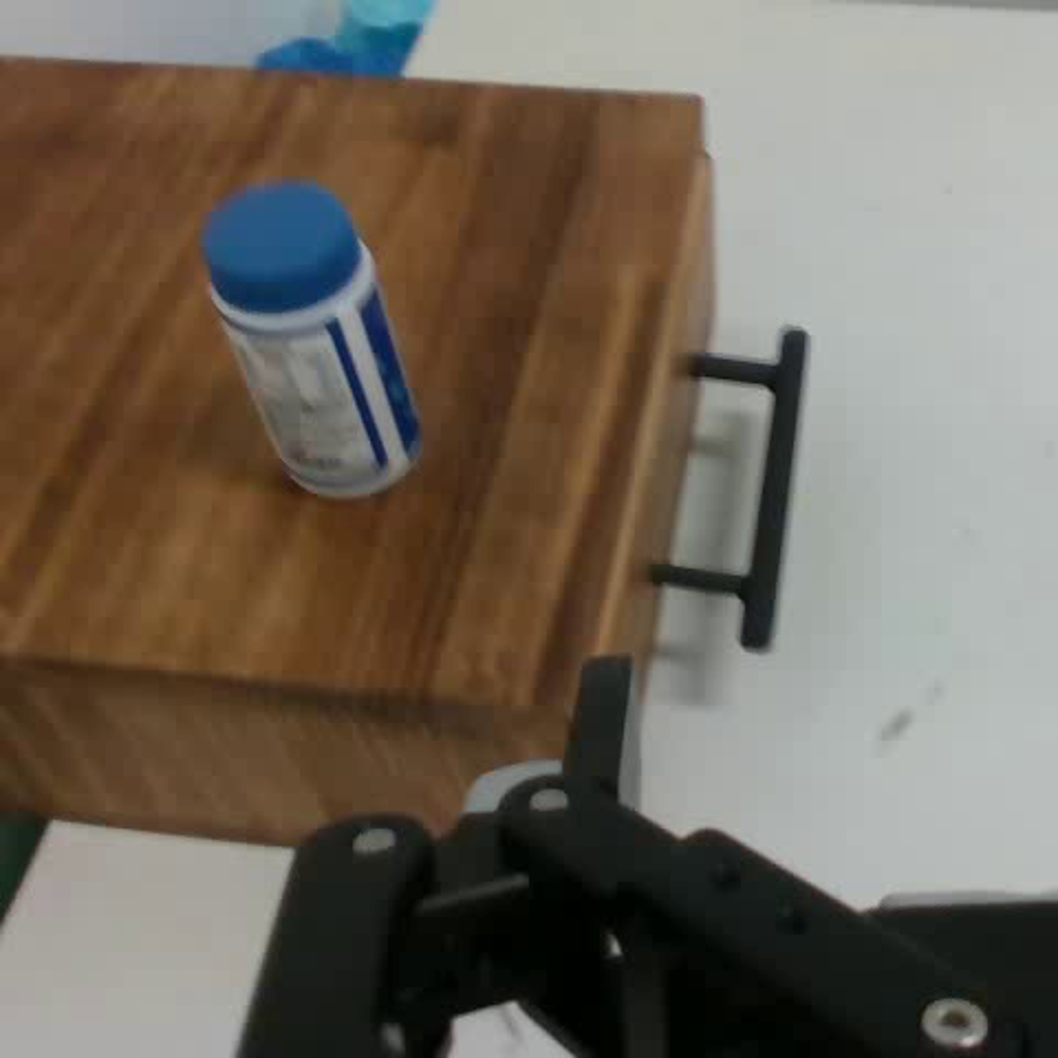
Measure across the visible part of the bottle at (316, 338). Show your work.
True span ~ 4.8 cm
Opposite edges: (239, 363), (386, 317)
Apparent span = sqrt((386 - 239)**2 + (363 - 317)**2) = 154 px
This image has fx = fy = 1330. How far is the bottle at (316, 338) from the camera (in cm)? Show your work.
Depth = focal length * true span / apparent span = 1330 * 4.8 / 154 = 41.5 cm
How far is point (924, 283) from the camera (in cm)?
75.3
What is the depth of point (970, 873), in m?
0.527
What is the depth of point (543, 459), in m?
0.495
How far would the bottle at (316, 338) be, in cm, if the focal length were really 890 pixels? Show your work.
Depth = focal length * true span / apparent span = 890 * 4.8 / 154 = 27.7 cm
